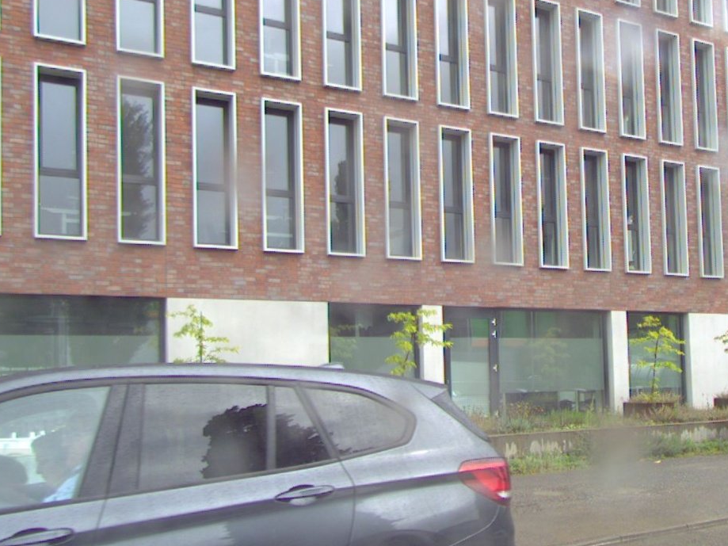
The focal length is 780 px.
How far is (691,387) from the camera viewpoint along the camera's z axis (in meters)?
20.1

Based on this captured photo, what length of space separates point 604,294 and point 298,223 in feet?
26.6

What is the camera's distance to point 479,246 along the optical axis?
17761 mm

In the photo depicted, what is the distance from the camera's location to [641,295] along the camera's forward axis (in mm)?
19676

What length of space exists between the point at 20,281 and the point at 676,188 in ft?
52.6

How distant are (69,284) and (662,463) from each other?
1069cm

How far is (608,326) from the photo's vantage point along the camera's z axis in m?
19.2

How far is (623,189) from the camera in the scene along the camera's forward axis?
65.4ft

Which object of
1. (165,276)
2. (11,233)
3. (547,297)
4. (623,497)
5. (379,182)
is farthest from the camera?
(547,297)

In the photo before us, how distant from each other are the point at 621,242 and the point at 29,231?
13510 mm

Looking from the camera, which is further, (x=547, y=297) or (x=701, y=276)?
(x=701, y=276)

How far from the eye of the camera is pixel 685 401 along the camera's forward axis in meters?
17.5

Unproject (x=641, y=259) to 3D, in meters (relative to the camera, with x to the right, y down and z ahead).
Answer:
(7.20, -0.35, 19.90)

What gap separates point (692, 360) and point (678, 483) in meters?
10.9

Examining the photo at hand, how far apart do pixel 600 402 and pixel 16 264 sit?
12424mm

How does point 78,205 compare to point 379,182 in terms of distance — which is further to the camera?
point 379,182

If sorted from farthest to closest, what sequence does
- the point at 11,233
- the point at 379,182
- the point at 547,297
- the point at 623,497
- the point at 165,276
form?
the point at 547,297 → the point at 379,182 → the point at 165,276 → the point at 11,233 → the point at 623,497

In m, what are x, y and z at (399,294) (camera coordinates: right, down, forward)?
(0.78, 0.44, 16.72)

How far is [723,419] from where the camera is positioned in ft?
54.0

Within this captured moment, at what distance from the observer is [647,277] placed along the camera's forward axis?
19865 mm

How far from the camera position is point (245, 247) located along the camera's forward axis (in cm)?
1544

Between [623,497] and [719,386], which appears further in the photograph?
[719,386]

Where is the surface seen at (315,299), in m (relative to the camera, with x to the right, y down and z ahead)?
(-0.97, 0.54, 15.89)
